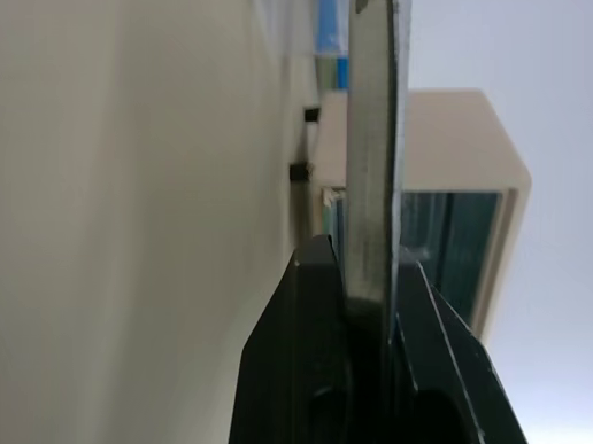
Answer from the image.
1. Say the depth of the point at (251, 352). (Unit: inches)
2.6
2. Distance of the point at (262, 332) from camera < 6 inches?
yep
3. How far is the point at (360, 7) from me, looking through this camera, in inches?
2.3
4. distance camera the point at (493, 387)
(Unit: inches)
2.3
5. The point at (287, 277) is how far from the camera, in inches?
3.0
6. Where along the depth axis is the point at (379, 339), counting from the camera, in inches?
2.4
